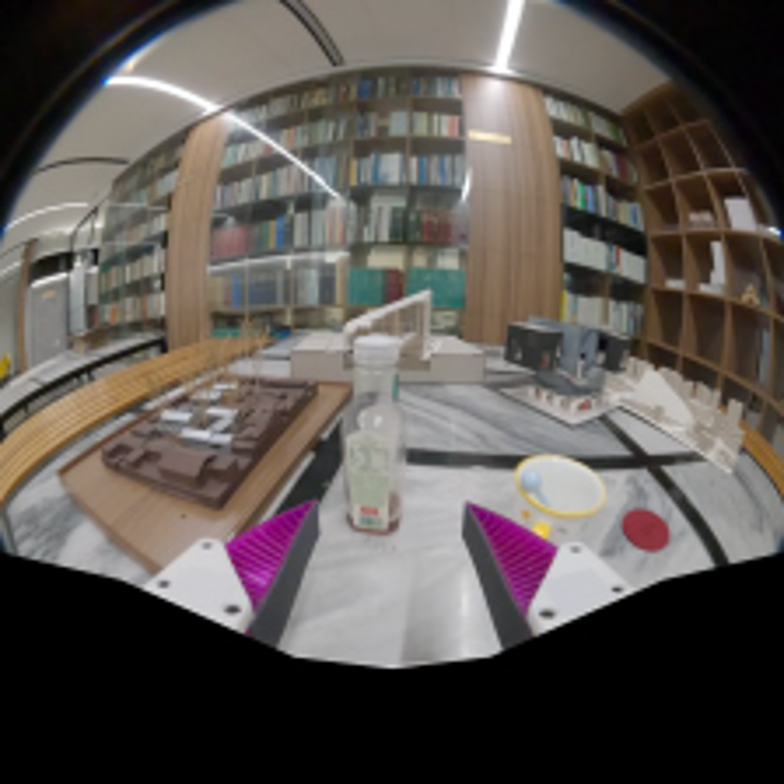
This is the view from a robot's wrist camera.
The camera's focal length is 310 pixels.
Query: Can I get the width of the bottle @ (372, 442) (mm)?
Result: 52 mm.
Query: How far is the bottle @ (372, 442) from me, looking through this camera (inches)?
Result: 10.9 in.
